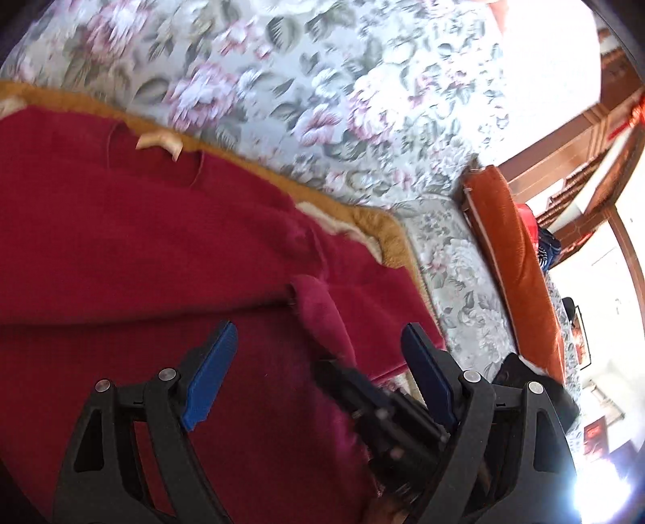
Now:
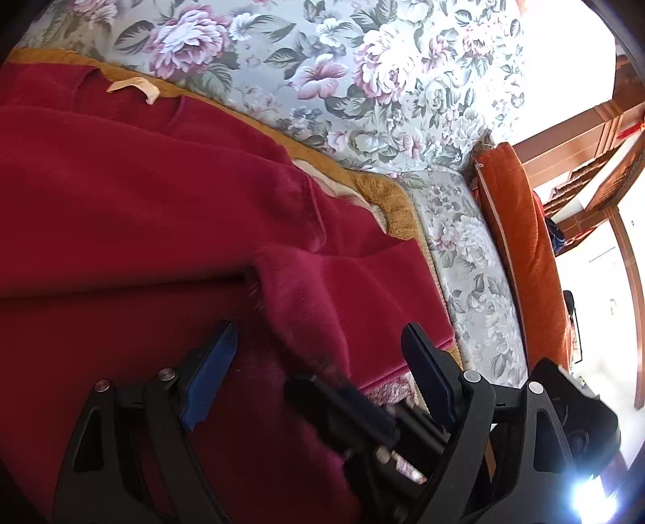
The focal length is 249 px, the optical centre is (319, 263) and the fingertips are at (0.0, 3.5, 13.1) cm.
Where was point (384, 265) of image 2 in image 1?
[380, 290]
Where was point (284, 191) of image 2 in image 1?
[291, 237]
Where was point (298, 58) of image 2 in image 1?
[298, 110]
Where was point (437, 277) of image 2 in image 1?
[428, 297]
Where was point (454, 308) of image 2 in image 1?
[445, 324]
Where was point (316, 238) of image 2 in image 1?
[321, 272]
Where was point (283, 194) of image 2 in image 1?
[290, 240]
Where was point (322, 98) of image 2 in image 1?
[320, 144]
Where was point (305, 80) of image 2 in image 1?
[305, 130]
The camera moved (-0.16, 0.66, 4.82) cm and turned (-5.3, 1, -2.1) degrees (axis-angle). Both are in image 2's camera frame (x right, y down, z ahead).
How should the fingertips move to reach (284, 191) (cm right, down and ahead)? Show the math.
Match in image 1: (291, 237)
Lens distortion: too large to triangulate
Depth by eye ~ 17.0 cm
Right of the camera ~ -2.5 cm
Down from the camera ~ -5.1 cm
From the fingertips = (right, down, depth) - fingertips = (-2.5, -5.1, 17.0) - (0.0, 3.5, 13.1) = (-2.5, -8.6, 3.9) cm
Between the fingers? no
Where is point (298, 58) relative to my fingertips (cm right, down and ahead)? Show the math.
Match in image 1: (298, 110)
Lens distortion: too large to triangulate
Depth by eye ~ 20.2 cm
Right of the camera ~ -2.3 cm
Down from the camera ~ -22.3 cm
From the fingertips = (right, down, depth) - fingertips = (-2.3, -22.3, 20.2) - (0.0, 3.5, 13.1) = (-2.3, -25.8, 7.1) cm
Between the fingers? no
